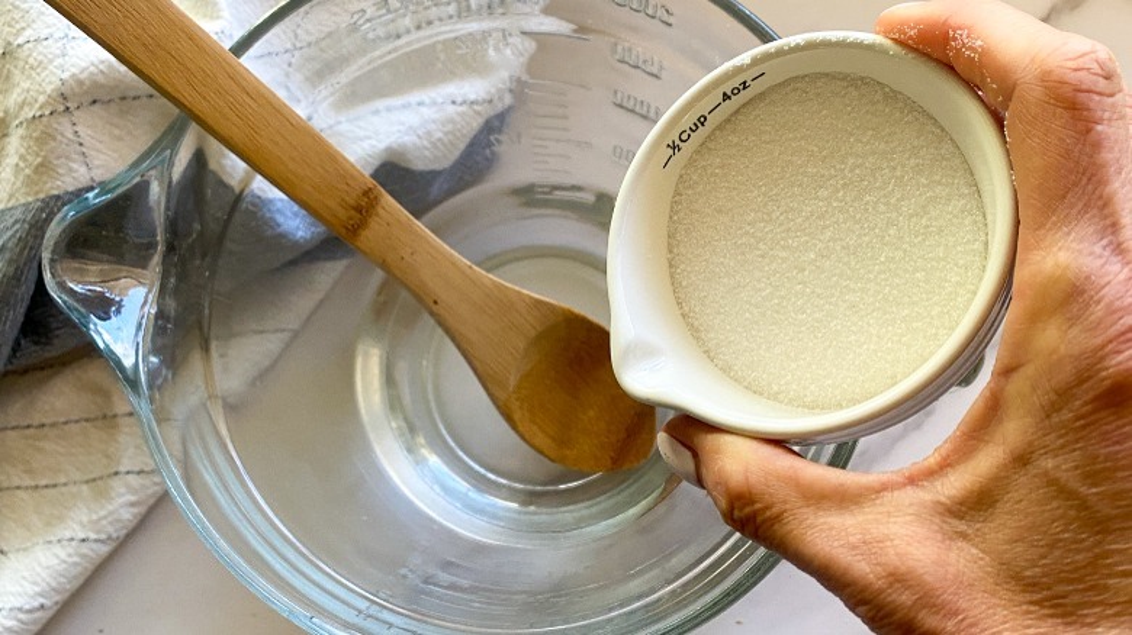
Guess how far the white ceramic measuring cup is from the lens.
Answer:
34.0 cm
Is the spot at (611, 113) nearer the camera than the spot at (983, 242), or is it the reverse?
Answer:
the spot at (983, 242)
Which is closer to the camera if you compare the spot at (1002, 418) and the spot at (299, 244)?
Answer:
the spot at (1002, 418)
